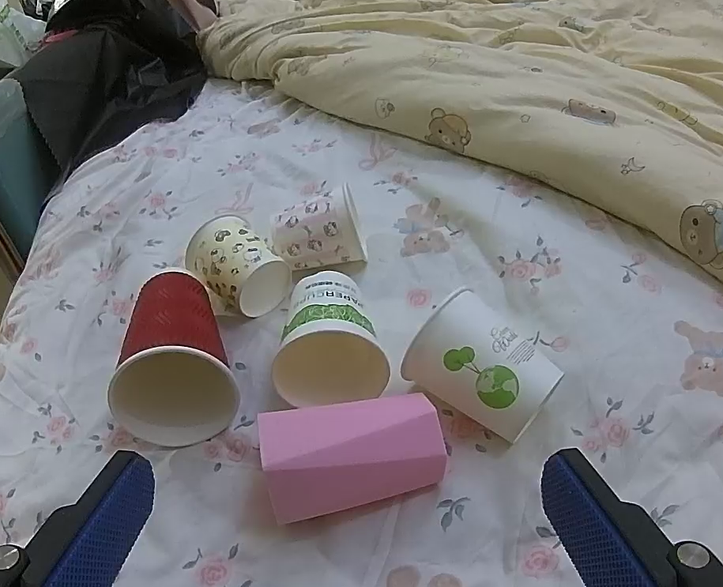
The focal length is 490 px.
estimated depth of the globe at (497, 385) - 10.2 in.
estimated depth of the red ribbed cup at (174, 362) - 11.1 in.
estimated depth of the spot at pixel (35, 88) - 22.6 in.
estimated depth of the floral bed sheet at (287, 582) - 9.3 in.
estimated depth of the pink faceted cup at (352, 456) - 9.8 in.
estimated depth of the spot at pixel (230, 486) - 11.3 in.
